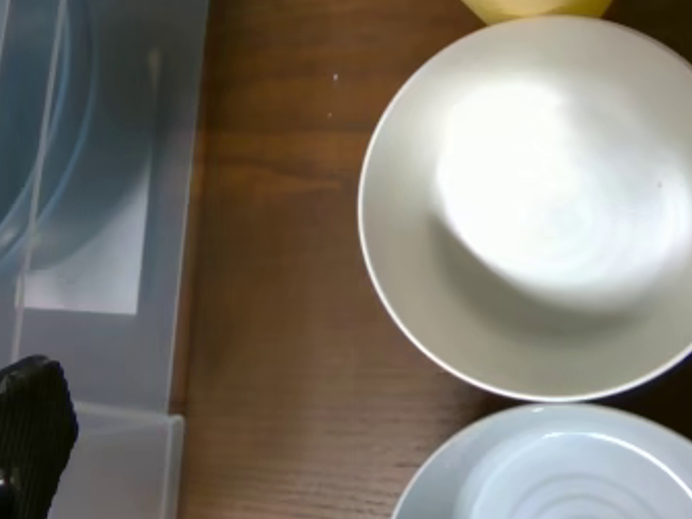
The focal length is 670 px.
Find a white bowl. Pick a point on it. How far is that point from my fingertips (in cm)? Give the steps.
Where the fingertips would meet: at (379, 422), depth ~ 9.5 cm
White bowl: at (559, 200), depth ~ 24.6 cm
Forward = object depth - fingertip depth = 24.6 - 9.5 = 15.1 cm
Right of the fingertips ~ 6.6 cm
Down from the fingertips ~ -2.6 cm
Straight-line distance = sqrt(forward**2 + right**2 + down**2) = sqrt(15.1**2 + 6.6**2 + (-2.6)**2) = 16.7 cm
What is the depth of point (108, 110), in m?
0.323
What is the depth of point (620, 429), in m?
0.207
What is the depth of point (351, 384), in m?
0.264
